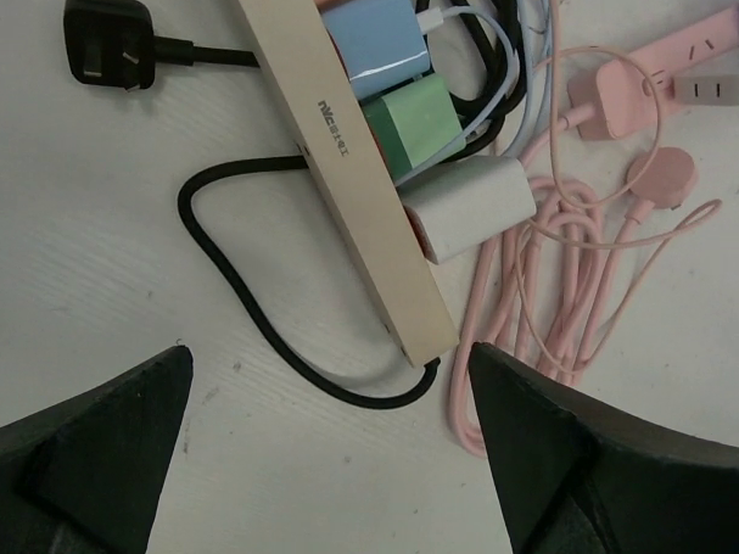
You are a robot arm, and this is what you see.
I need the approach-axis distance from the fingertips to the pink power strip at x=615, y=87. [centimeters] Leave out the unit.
17.6

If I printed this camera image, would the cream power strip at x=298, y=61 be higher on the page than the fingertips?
yes

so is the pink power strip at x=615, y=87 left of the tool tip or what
no

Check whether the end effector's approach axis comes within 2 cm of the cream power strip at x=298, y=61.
no

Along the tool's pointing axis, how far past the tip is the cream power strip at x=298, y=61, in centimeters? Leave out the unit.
11.5

